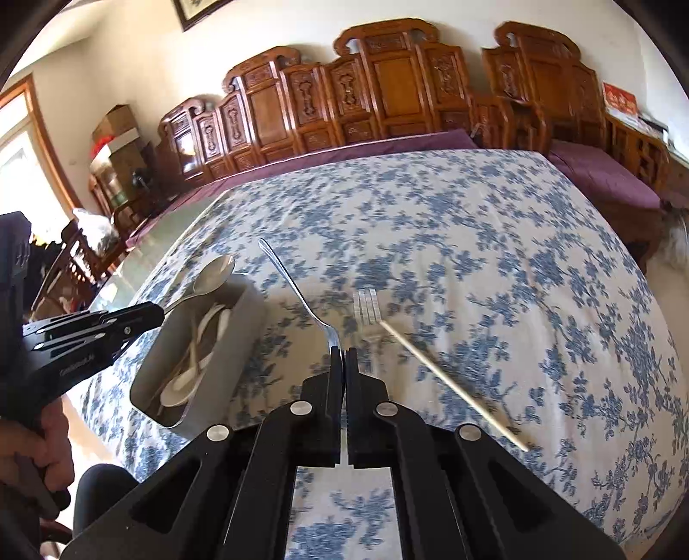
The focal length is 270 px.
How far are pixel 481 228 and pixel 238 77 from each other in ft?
5.15

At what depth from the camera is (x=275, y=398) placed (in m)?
0.25

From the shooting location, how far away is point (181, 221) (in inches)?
29.28

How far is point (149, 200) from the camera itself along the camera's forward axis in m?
1.45

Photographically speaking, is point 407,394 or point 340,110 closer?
point 407,394

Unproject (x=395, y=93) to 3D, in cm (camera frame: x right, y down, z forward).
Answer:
(25.0, -93.7, 98.9)

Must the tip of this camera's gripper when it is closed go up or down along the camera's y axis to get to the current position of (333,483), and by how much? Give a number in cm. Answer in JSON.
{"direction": "down", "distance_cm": 12.3}

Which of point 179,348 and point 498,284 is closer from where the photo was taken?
point 498,284

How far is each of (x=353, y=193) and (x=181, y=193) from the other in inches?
67.97

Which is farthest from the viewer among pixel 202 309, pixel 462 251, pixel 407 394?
pixel 202 309

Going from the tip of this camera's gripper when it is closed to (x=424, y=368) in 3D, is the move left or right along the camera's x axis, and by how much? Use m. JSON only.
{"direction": "right", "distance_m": 0.075}

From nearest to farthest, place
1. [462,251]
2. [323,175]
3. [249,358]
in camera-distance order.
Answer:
[249,358]
[462,251]
[323,175]

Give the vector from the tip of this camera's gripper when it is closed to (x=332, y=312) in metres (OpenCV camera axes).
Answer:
(-0.014, -0.011, 0.180)

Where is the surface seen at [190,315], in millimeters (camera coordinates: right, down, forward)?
(-219, 35, 335)

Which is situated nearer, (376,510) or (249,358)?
(376,510)

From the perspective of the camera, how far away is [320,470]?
18.8cm

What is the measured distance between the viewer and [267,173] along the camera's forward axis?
3.955ft

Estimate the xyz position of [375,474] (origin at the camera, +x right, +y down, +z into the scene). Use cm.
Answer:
(2.6, 14.8, 17.6)

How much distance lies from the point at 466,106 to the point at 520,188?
0.88m

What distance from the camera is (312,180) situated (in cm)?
62.5

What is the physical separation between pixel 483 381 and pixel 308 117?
1406 mm

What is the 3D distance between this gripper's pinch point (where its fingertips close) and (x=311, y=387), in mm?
38

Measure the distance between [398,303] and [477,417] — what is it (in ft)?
0.50

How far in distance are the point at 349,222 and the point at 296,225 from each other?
0.11 m

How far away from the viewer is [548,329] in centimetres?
21.2

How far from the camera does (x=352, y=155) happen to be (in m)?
1.04

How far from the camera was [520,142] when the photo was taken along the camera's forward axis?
0.68m
